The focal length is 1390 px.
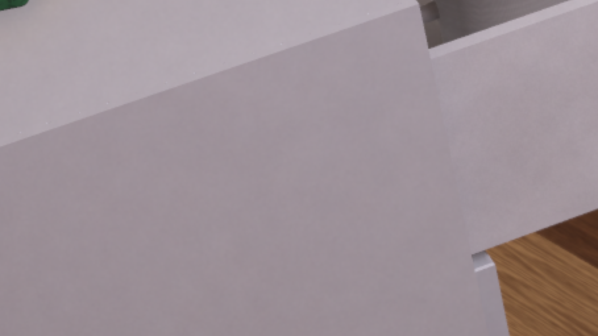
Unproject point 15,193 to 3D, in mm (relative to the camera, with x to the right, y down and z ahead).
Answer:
(-106, 9, 520)

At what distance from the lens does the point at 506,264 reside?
142.3cm

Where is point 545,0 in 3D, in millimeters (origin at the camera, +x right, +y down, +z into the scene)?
(125, -85, 700)

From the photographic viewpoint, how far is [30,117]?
0.522 m

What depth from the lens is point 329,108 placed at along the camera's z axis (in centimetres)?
53.8

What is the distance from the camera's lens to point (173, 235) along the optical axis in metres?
0.548

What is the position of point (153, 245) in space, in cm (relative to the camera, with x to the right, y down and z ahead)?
(-5.7, 3.1, 54.8)

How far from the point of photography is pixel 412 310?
0.600 metres

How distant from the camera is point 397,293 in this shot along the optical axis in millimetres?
593

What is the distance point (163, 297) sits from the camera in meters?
0.562

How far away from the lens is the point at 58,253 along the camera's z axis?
53.9cm

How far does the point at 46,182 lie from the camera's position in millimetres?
522
